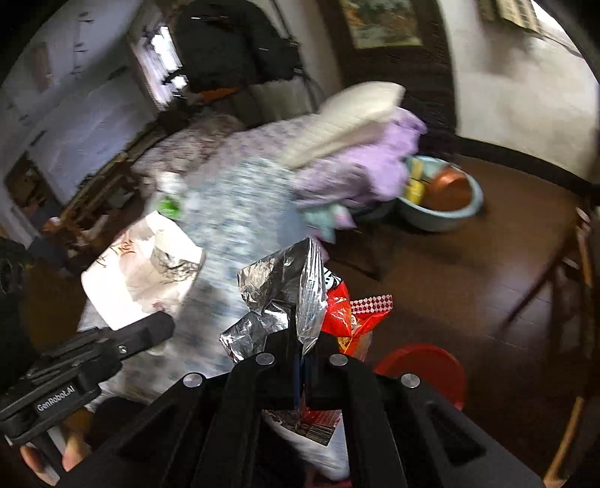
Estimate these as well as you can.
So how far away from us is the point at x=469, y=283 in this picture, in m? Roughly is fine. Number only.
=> 0.64
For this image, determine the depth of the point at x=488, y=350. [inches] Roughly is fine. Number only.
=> 19
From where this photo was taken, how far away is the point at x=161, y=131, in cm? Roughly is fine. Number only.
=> 275
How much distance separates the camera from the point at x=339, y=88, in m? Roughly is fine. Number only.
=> 1.13
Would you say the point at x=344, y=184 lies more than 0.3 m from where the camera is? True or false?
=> true
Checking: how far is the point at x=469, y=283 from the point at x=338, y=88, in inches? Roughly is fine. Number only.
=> 50
